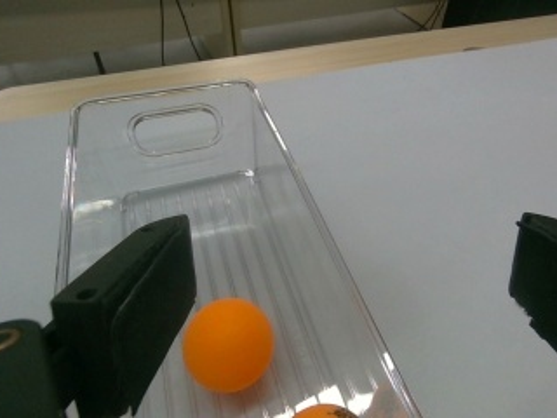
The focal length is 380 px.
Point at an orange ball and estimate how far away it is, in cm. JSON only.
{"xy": [228, 335], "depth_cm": 15.8}
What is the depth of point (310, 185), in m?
0.275
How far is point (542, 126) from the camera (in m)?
0.344
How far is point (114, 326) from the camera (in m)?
0.061
